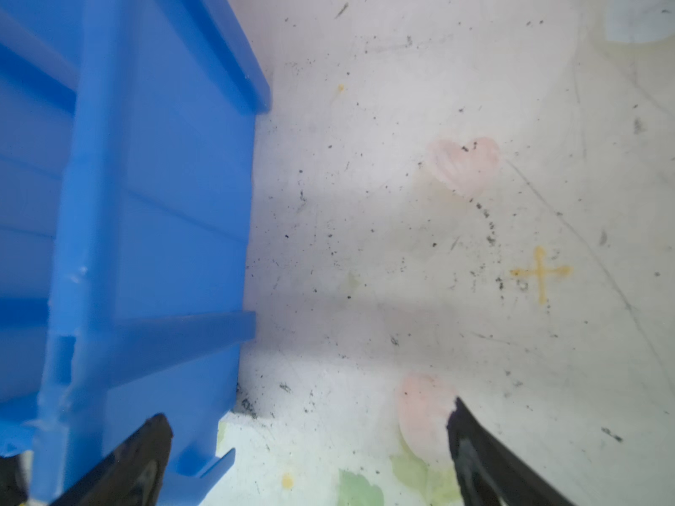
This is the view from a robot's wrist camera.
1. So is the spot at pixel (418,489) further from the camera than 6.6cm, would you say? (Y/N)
Y
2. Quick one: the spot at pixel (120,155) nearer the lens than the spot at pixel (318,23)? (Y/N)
Y
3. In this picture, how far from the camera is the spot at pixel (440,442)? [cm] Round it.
15cm
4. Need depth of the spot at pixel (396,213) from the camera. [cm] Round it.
17cm
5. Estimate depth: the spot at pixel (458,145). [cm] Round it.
17cm
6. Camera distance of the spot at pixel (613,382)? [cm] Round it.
14cm
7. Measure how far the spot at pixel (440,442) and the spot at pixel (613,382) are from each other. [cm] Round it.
8cm
